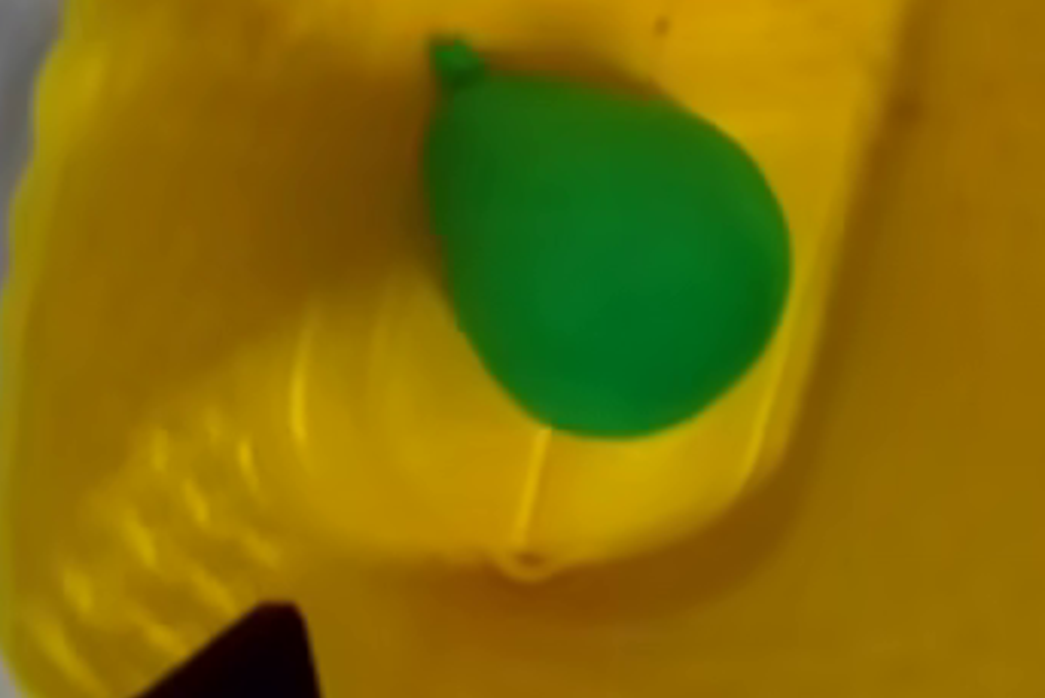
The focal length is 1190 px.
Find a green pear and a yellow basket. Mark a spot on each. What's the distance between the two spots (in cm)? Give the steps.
Green pear: pixel (598, 245), depth: about 20.5 cm
Yellow basket: pixel (1019, 364), depth: about 22.9 cm
Gap in the image plane: about 8.4 cm
Depth gap = 22.9 - 20.5 = 2.4 cm
Straight-line distance = sqrt(gap in the image plane^2 + depth gap^2) = sqrt(8.4^2 + 2.4^2) = 8.7 cm
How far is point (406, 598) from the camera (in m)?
0.261
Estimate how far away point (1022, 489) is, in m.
0.222
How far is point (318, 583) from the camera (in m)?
0.246
